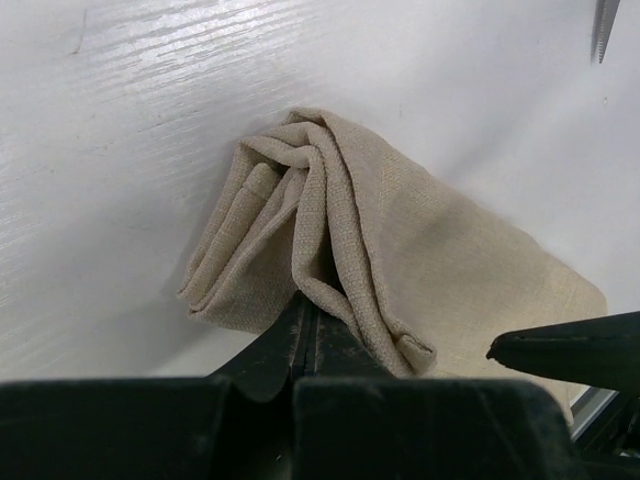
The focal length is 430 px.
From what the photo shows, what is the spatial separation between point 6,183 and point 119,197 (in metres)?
0.03

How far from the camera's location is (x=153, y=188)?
13.6 cm

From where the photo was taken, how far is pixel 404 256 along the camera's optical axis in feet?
0.56

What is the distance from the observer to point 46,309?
128mm

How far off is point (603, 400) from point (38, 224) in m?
0.44

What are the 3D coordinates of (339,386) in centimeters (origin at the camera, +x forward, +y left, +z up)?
(3.3, -0.2, -1.2)

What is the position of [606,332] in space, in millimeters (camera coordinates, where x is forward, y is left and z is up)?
(94, -65, -21)

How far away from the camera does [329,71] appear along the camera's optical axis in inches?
6.25

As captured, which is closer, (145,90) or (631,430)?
(145,90)

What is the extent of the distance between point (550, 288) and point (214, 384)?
261 millimetres

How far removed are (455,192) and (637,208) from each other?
0.23 m

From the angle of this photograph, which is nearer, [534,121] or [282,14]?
[282,14]

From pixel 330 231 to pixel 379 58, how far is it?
0.09 metres

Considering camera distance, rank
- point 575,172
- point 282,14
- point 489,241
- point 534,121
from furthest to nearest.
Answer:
point 575,172 → point 534,121 → point 489,241 → point 282,14

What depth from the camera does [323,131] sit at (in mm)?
130

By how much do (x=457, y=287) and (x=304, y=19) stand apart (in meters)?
0.13

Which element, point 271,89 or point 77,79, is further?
point 271,89

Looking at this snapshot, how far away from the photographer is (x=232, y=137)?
0.15 metres

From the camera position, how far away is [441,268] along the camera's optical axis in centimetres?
18.7

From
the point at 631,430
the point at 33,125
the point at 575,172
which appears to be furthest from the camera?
the point at 631,430

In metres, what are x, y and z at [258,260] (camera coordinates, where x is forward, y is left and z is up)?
(0.134, 0.019, -0.007)

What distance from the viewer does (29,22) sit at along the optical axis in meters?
0.11

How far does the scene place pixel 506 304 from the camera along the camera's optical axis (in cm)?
22.5
